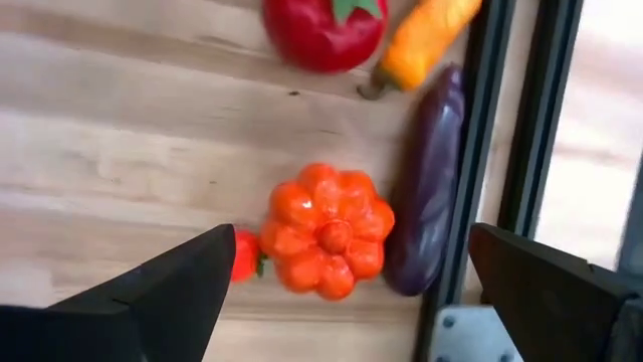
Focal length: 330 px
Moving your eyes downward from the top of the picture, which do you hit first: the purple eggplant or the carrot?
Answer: the carrot
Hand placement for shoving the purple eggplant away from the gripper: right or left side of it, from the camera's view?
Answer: left
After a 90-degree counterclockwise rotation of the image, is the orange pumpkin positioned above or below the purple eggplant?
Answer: below
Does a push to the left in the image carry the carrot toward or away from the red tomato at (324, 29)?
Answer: toward
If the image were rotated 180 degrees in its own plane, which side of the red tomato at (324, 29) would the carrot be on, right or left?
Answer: left
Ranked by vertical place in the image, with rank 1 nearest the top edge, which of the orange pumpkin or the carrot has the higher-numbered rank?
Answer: the orange pumpkin
